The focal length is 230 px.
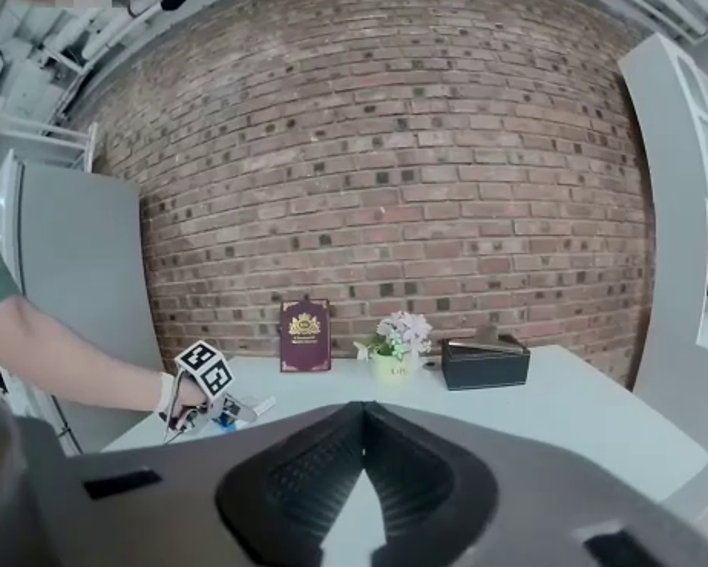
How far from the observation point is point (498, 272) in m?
0.664

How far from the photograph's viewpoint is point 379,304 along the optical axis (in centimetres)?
73.4

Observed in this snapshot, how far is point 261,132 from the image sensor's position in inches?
27.86

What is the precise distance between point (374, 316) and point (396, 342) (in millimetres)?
209

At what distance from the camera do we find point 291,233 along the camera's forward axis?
2.438ft

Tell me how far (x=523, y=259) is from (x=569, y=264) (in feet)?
0.639

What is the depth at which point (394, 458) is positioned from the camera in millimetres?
77

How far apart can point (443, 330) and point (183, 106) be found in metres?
1.386

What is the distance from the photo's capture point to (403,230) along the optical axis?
2.271 feet

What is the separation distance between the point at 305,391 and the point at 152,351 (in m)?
0.753

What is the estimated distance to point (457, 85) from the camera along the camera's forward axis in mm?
593

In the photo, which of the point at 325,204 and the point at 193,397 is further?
the point at 325,204

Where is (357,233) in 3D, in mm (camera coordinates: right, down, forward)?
(12, -156, 713)

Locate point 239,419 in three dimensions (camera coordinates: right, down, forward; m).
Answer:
(-0.248, 0.291, 0.430)

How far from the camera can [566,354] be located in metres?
0.558

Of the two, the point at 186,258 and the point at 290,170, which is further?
the point at 186,258

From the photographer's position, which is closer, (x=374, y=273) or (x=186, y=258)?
(x=374, y=273)

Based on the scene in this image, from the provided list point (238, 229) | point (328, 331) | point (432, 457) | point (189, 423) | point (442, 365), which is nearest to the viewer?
point (432, 457)

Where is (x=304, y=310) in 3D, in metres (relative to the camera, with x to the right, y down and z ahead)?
(-0.156, 0.083, 0.713)

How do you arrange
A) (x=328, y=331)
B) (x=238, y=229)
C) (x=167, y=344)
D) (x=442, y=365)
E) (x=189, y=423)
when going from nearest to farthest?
(x=189, y=423) < (x=442, y=365) < (x=328, y=331) < (x=238, y=229) < (x=167, y=344)

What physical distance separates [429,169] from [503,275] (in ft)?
1.340

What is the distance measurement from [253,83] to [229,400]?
103.9cm

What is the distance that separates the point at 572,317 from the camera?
0.639 m
